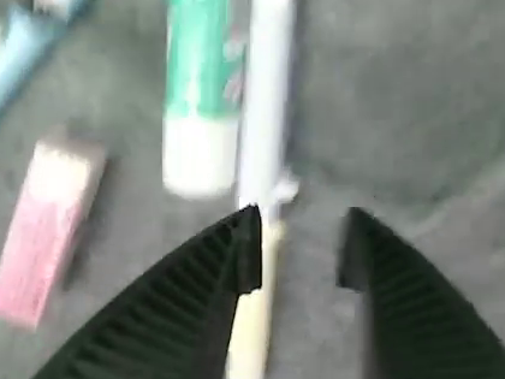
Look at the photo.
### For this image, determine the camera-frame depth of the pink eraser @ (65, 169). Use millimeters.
Approximately 150 mm.

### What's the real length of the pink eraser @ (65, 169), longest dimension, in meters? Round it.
I'd put the pink eraser @ (65, 169) at 0.06 m.

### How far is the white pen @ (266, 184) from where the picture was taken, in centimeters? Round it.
Depth: 16 cm.

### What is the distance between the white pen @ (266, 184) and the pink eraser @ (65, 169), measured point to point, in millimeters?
About 56 mm.

